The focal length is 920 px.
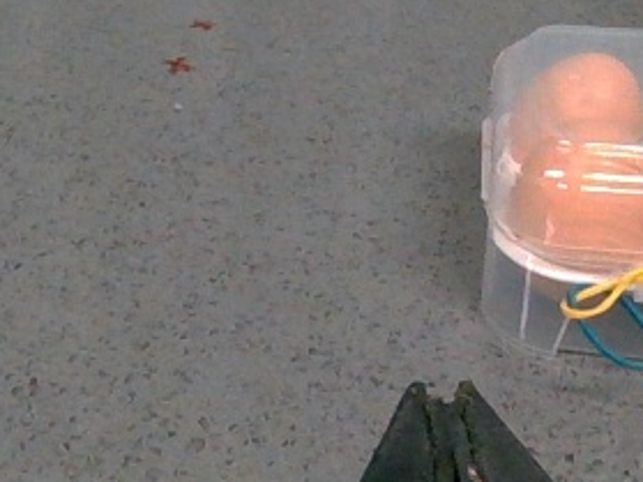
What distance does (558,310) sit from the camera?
25.8 centimetres

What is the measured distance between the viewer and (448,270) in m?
0.300

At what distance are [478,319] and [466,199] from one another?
0.067 meters

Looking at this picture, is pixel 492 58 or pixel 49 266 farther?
pixel 492 58

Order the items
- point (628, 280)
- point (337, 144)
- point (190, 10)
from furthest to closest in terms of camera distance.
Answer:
point (190, 10)
point (337, 144)
point (628, 280)

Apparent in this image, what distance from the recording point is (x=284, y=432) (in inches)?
9.49

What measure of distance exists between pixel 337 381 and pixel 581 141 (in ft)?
0.312

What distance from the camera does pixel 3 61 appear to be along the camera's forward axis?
0.416 meters

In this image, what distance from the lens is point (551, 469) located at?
235mm

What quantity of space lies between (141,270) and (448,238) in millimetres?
103

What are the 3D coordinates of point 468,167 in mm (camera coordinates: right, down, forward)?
(57, -29, 354)

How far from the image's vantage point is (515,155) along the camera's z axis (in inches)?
10.28

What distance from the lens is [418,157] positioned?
359mm

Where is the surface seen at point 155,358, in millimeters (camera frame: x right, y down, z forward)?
(-47, 33, 262)

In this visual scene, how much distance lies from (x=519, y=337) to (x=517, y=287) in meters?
0.019

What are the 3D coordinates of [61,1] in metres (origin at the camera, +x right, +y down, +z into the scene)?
(-0.135, -0.125, 0.479)

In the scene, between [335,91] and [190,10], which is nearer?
[335,91]

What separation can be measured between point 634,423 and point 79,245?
181 millimetres

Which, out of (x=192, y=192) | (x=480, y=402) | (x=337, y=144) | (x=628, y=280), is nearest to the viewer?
(x=480, y=402)

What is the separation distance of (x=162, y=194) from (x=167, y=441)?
0.117 metres

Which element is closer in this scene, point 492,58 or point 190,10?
point 492,58

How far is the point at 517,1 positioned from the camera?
19.85 inches

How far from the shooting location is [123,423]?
0.242m
